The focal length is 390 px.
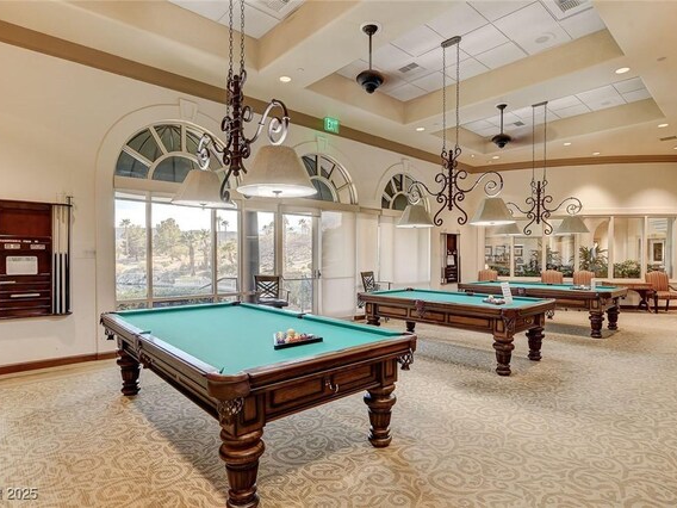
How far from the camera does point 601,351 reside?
18.4 feet

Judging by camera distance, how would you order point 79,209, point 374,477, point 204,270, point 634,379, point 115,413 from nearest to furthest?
1. point 374,477
2. point 115,413
3. point 634,379
4. point 79,209
5. point 204,270

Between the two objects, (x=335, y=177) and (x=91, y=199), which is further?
(x=335, y=177)

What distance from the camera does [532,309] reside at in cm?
474

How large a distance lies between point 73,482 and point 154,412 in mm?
1063

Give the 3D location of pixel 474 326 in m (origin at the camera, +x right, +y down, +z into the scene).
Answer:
(1.69, 0.89, 4.81)

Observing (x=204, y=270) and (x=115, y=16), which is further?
(x=204, y=270)

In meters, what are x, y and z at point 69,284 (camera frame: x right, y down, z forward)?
(-3.36, 0.38, 5.06)

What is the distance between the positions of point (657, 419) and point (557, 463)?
1442 millimetres

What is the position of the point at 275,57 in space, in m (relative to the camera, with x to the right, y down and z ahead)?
(-0.83, -2.63, 5.32)

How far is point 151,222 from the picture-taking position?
5867 millimetres

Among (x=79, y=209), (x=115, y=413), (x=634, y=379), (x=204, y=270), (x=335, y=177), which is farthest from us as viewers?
(x=335, y=177)

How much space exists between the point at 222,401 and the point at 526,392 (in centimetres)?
328

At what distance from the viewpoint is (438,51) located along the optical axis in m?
5.79

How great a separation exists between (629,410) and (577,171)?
848cm

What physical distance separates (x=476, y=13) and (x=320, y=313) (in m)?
5.54

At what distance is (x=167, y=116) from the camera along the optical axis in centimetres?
584

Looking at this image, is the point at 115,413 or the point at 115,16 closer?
the point at 115,413

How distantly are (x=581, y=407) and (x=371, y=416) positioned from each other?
2.14m

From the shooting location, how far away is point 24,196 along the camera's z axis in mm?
4786

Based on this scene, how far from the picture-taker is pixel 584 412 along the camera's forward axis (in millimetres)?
3515

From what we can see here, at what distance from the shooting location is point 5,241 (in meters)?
4.65

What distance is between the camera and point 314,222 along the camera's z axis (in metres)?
7.88
